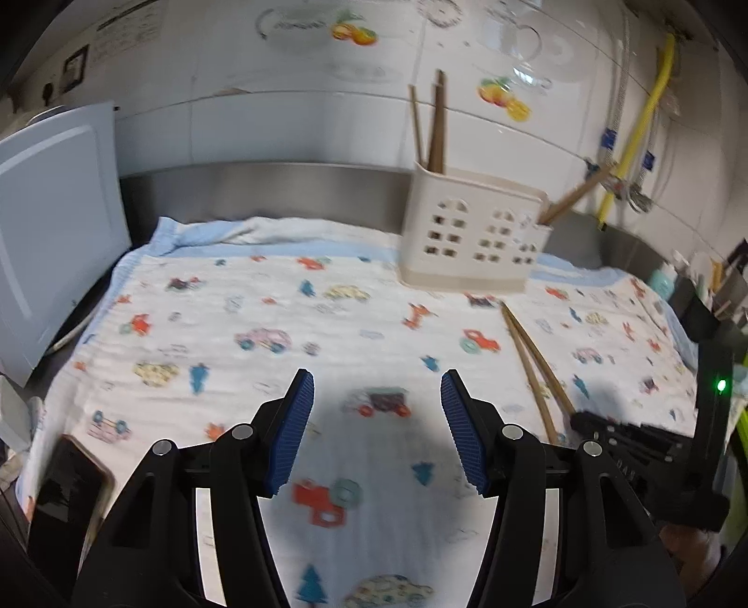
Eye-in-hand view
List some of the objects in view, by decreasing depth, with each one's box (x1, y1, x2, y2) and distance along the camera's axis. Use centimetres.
1. wooden chopstick: [537, 164, 616, 225]; 26.7 cm
2. wooden chopstick: [427, 70, 446, 174]; 25.6 cm
3. wooden chopstick: [502, 302, 575, 417]; 24.8 cm
4. wooden chopstick: [502, 305, 560, 445]; 20.1 cm
5. patterned white cloth: [22, 255, 694, 608]; 15.6 cm

